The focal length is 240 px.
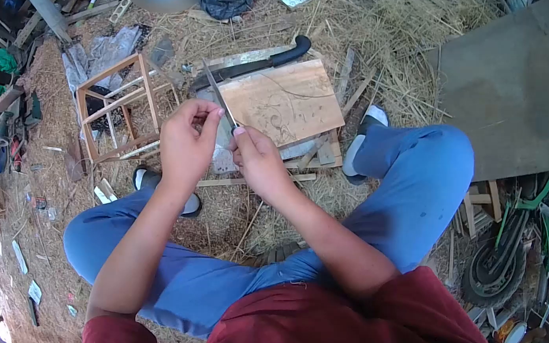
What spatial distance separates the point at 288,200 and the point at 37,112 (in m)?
1.251

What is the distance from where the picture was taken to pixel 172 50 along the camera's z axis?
0.802 meters

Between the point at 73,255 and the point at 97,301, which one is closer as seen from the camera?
the point at 97,301

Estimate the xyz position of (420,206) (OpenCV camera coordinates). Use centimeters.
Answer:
(23.7, 5.5, 33.6)

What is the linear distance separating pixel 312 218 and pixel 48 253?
139.5 centimetres

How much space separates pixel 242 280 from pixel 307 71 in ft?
1.718

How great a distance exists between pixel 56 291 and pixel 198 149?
4.577 feet

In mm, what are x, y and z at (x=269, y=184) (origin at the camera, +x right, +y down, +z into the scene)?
(-7, 17, 336)

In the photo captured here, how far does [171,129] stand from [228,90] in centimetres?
30.5

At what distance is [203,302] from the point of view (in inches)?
15.47

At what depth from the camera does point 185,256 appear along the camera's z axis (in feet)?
1.381

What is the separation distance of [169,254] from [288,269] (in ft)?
0.782

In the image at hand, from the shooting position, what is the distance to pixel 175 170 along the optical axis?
0.296 metres

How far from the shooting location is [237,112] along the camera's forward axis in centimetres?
57.2

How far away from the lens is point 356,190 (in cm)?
82.5

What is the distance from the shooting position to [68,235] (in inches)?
11.77

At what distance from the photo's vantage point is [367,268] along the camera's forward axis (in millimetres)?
335

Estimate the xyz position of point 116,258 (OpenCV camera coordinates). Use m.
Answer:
(-0.220, 0.126, 0.274)

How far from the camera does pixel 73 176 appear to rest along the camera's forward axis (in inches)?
30.93

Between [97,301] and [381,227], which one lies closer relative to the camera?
[97,301]
